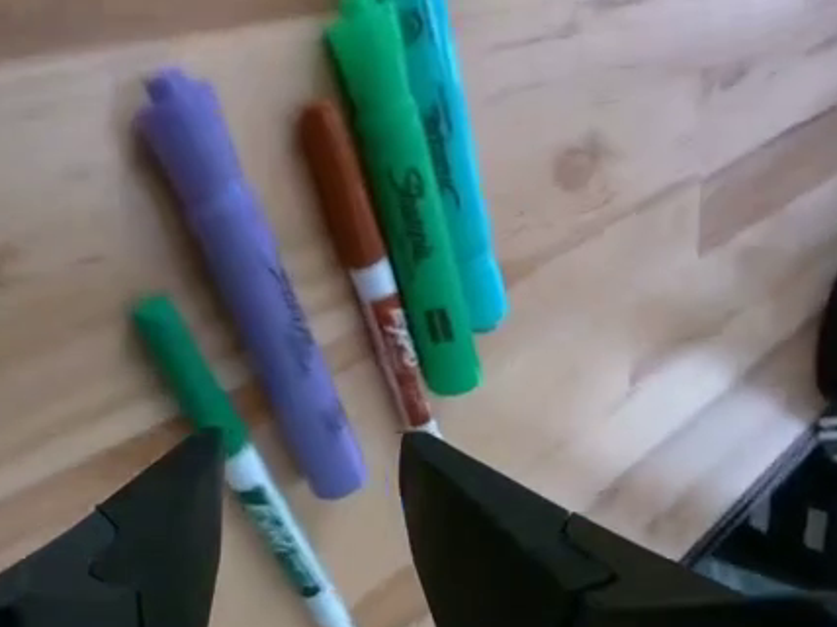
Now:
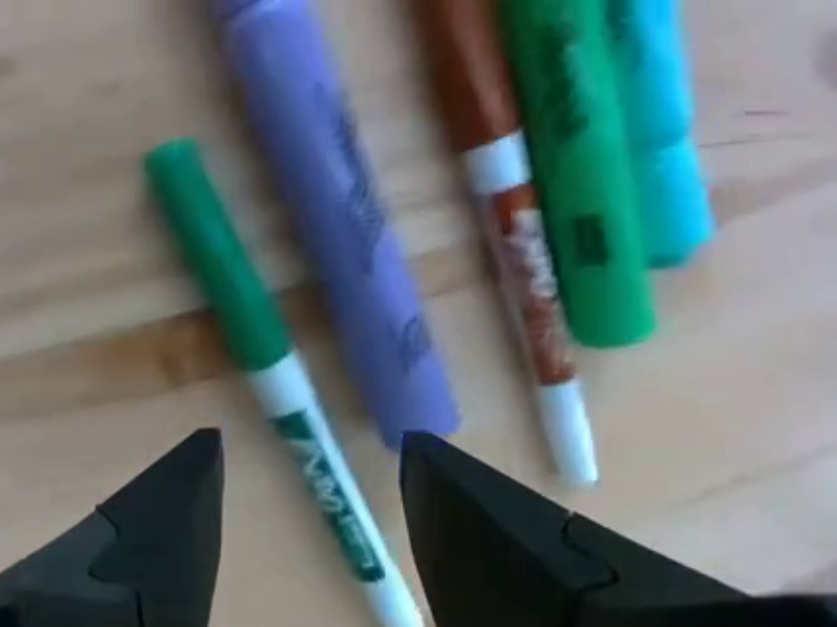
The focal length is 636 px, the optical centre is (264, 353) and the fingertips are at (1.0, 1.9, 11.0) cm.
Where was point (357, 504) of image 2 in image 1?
[300, 544]
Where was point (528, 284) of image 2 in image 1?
[402, 357]
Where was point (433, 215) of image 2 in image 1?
[331, 315]
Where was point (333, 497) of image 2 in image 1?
[282, 541]
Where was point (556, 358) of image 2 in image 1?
[421, 407]
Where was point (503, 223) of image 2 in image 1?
[381, 318]
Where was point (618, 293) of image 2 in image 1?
[459, 359]
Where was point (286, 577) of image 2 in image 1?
[249, 607]
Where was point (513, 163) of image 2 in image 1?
[386, 279]
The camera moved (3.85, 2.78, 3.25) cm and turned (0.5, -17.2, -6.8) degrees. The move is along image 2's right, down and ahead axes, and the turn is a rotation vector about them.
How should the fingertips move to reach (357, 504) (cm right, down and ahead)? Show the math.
In image 1: (300, 544)
Lens distortion: small
Corrected for the turn = (300, 544) rotated by (-0.5, 17.2, 6.8) degrees = (475, 577)
Parallax in x = 475 - 357 = 118 px
Pixels from centre = 475 - 264 = 211 px
Depth = (focal length × move right - pixels from centre × move ahead) / parallax = (636 × 3.85 - 211 × 3.25) / 118 = (2448.6 - 685.75) / 118 = 1762.85 / 118 = 14.9 cm
Right of the camera = (x - centre x) × depth / focal length = (357 - 264) × 14.9 / 636 = 2.2 cm
Down from the camera = (y - centre y) × depth / focal length = (504 - 353) × 14.9 / 636 = 3.5 cm
From the fingertips = (right, down, depth) - fingertips = (2.2, 3.5, 14.9) - (1.0, 1.9, 11.0) = (1.2, 1.6, 3.9) cm
Between the fingers? no
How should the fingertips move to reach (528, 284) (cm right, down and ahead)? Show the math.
In image 1: (402, 357)
Lens distortion: small
Corrected for the turn = (402, 357) rotated by (-0.5, 17.2, 6.8) degrees = (620, 394)
Parallax in y = 394 - 284 = 110 px
Pixels from centre = 394 - 353 = 41 px
Depth = (focal length × move down - pixels from centre × move ahead) / parallax = (636 × 2.78 - 41 × 3.25) / 110 = (1768.08 - 133.25) / 110 = 1634.83 / 110 = 14.9 cm
Right of the camera = (x - centre x) × depth / focal length = (528 - 264) × 14.9 / 636 = 6.2 cm
Down from the camera = (y - centre y) × depth / focal length = (284 - 353) × 14.9 / 636 = -1.6 cm
From the fingertips = (right, down, depth) - fingertips = (6.2, -1.6, 14.9) - (1.0, 1.9, 11.0) = (5.2, -3.5, 3.9) cm
Between the fingers? no
